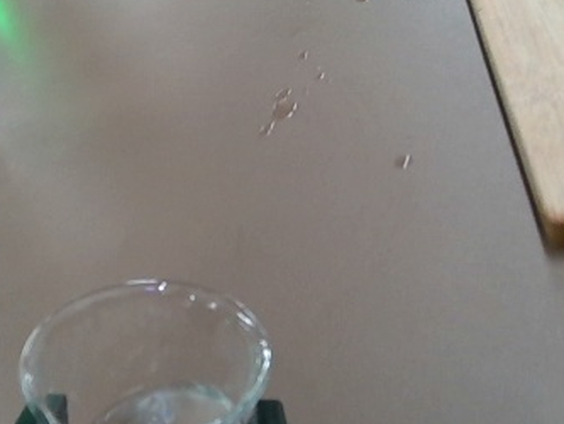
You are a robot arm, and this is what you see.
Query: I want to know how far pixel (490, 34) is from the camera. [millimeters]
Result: It's roughly 414 millimeters from the lens.
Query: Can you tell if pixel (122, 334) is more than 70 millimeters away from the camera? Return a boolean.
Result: True
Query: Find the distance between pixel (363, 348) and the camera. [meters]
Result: Looks like 0.290 meters.
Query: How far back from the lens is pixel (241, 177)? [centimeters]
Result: Close to 40.6 centimeters.
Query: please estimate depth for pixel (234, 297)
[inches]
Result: Looks like 13.1 inches.
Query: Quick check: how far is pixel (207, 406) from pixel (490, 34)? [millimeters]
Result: About 326 millimeters.
